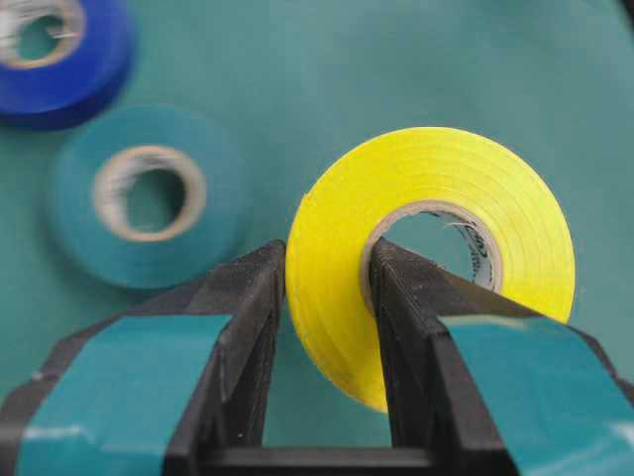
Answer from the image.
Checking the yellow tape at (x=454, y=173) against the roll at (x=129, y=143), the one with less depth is the yellow tape.
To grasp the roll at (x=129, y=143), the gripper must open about seven centimetres.
